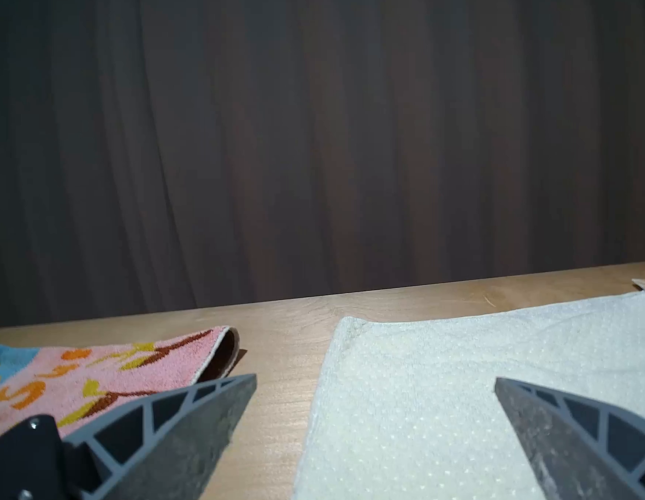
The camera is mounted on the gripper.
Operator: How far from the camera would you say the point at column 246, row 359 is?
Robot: 13.4 inches, roughly.
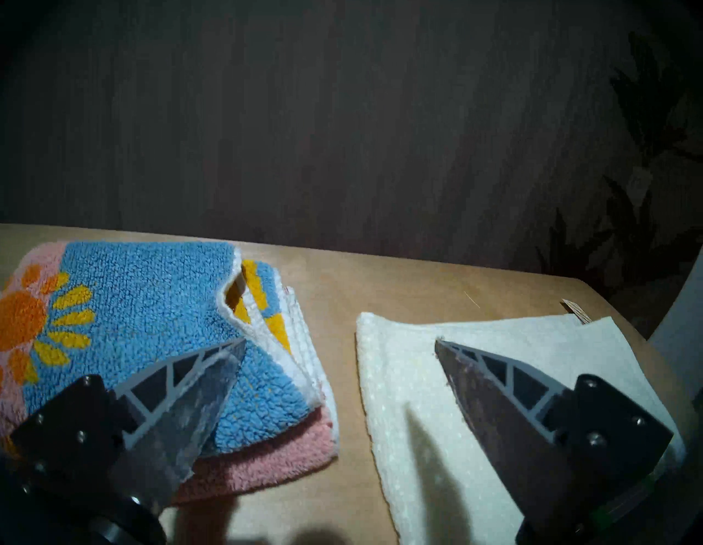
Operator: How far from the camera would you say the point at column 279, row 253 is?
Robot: 12.0 inches, roughly.
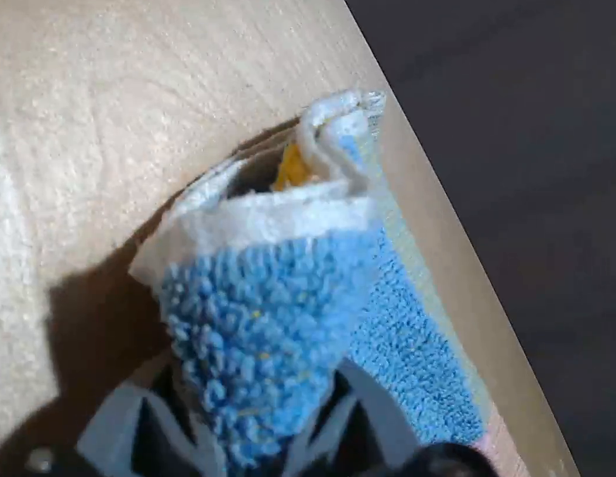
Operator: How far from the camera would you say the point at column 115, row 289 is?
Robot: 4.6 inches, roughly.
